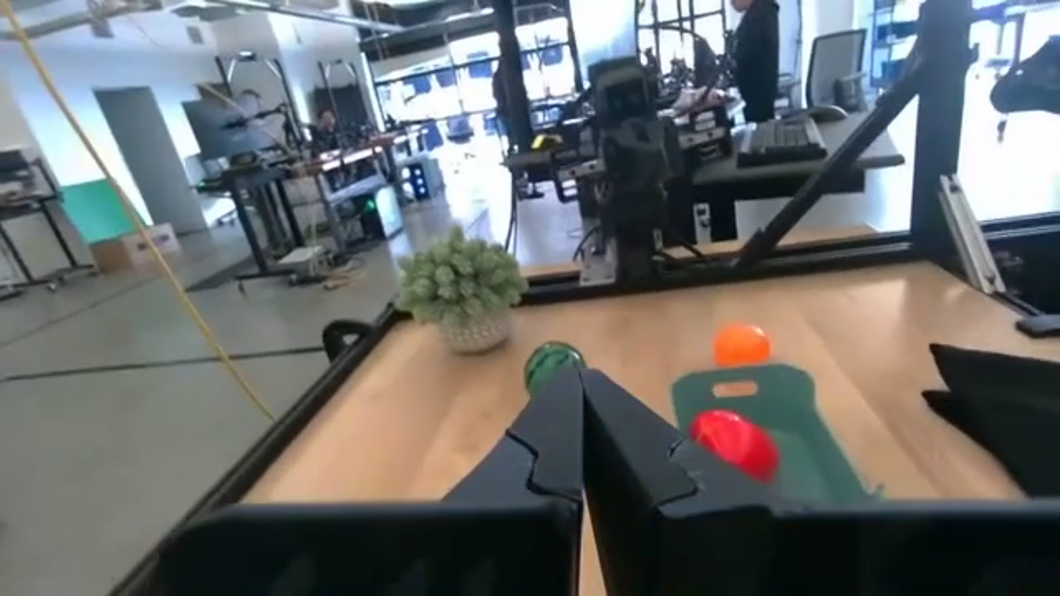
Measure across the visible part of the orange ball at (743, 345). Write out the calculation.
Actual span ~ 4.9 cm
Endpoints: (714, 345), (769, 345)
Span in the image = 769 - 714 = 55 px
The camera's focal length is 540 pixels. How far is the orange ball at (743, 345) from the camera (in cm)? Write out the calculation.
Depth = focal length * actual span / span in the image = 540 * 4.9 / 55 = 48.1 cm
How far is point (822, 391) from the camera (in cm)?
46.2
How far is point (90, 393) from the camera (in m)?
2.841
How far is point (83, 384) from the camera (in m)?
2.981
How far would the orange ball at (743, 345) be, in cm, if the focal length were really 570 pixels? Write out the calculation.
Depth = focal length * actual span / span in the image = 570 * 4.9 / 55 = 50.8 cm
